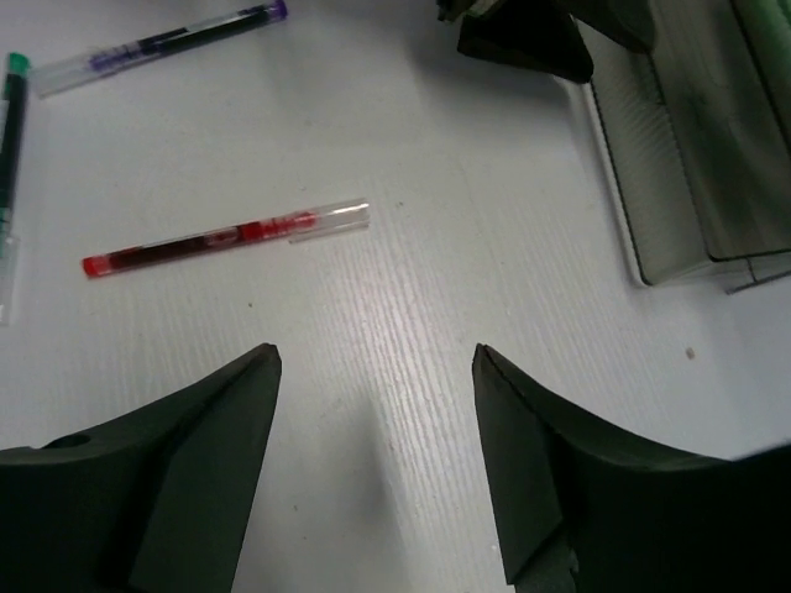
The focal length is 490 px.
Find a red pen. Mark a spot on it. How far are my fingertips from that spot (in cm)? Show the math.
Where the fingertips would meet: pixel (375, 357), depth ≈ 14.9 cm
Red pen: pixel (334, 219), depth ≈ 25.9 cm
Forward = object depth − fingertip depth = 25.9 − 14.9 = 11.0 cm
Right of the fingertips ≈ -2.7 cm
Down from the fingertips ≈ -6.2 cm
Straight-line distance = √(forward² + right² + down²) = √(11.0² + (-2.7)² + (-6.2)²) = 12.9 cm
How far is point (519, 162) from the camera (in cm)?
28.8
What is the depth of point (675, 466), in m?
0.061
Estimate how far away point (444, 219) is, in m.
0.271
